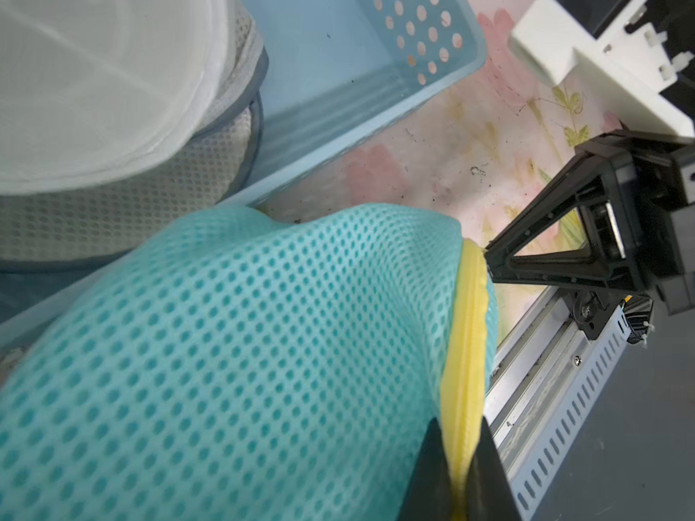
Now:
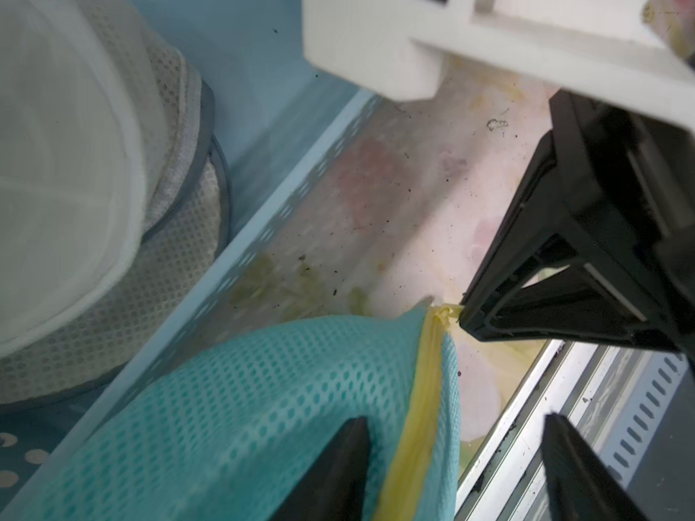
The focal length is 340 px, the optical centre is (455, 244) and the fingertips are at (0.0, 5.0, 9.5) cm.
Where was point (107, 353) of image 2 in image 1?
[89, 239]
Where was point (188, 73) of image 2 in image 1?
[256, 34]
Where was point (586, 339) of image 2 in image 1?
[575, 280]
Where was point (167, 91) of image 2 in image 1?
[236, 38]
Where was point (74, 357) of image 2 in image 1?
[50, 232]
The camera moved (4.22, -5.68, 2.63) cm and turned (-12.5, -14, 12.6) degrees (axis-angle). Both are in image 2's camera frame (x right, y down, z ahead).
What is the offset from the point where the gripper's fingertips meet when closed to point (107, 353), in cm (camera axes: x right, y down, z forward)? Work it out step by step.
Match in image 1: (89, 239)
Lens distortion: small
Corrected for the turn = (89, 239) rotated by (12.5, 14, -12.6) degrees = (231, 230)
Shift in x = 231 - 107 = 124 px
Pixels from centre = 231 - 455 = -224 px
Depth = (focal length × move right - pixels from centre × move ahead) / shift = (340 × 4.22 - (-224) × 2.63) / 124 = (1434.8 - (-589.12)) / 124 = 2023.92 / 124 = 16.3 cm
Right of the camera ≈ -16.7 cm
Down from the camera ≈ 4.9 cm
From the fingertips = (right, down, depth) - fingertips = (-16.7, 4.9, 16.3) - (0.0, 5.0, 9.5) = (-16.7, -0.1, 6.8) cm
Between the fingers? no
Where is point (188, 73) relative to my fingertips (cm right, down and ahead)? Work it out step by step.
Match in image 1: (256, 34)
Lens distortion: small
Corrected for the turn = (256, 34) rotated by (12.5, 14, -12.6) degrees = (287, -4)
Shift in x = 287 - 188 = 99 px
Pixels from centre = 287 - 455 = -168 px
Depth = (focal length × move right - pixels from centre × move ahead) / shift = (340 × 4.22 - (-168) × 2.63) / 99 = (1434.8 - (-441.84)) / 99 = 1876.64 / 99 = 19.0 cm
Right of the camera ≈ -15.0 cm
Down from the camera ≈ -8.9 cm
From the fingertips = (right, down, depth) - fingertips = (-15.0, -8.9, 19.0) - (0.0, 5.0, 9.5) = (-15.0, -13.9, 9.5) cm
Between the fingers? no
